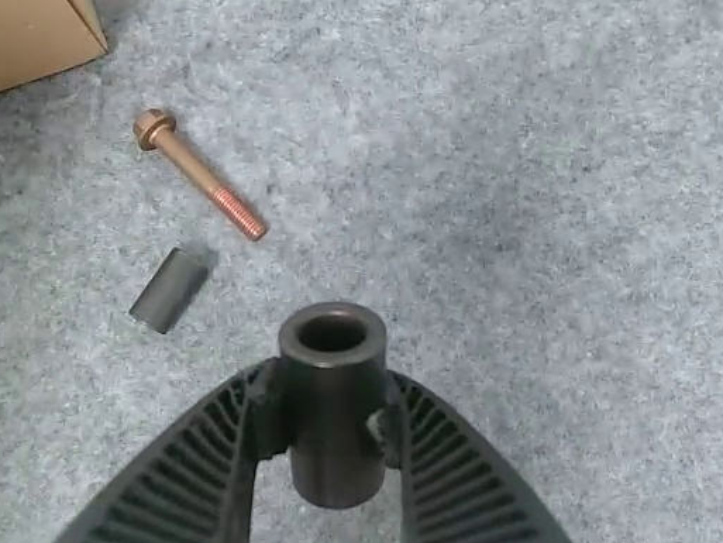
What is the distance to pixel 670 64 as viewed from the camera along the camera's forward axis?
1.007 ft

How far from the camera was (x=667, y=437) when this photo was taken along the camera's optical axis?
26.8 cm

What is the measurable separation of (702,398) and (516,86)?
16.3cm

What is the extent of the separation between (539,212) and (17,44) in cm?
24.0

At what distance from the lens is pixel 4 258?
11.25 inches

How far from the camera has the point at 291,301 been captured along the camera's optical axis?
28.1cm

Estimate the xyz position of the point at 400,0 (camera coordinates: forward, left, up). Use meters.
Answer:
(0.314, -0.019, 0.133)

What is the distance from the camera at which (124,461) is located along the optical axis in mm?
266

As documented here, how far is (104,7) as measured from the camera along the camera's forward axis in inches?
12.38

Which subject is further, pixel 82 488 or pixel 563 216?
pixel 563 216

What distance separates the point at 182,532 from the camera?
8.5 cm

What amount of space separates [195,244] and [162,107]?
6.9cm

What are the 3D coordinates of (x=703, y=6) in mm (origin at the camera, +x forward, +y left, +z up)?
(314, -169, 131)

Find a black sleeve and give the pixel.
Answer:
[333, 426]

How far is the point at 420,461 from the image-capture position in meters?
0.101

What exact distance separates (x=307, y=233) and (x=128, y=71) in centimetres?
11.8

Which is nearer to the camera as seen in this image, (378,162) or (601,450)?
(601,450)
